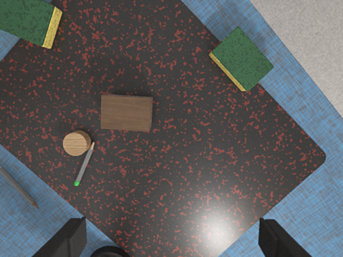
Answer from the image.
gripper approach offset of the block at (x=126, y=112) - 253 millimetres
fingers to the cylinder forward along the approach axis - 283 millimetres
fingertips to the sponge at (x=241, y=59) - 315 millimetres
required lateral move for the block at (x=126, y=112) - left
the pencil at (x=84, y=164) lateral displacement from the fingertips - left by 158 millimetres
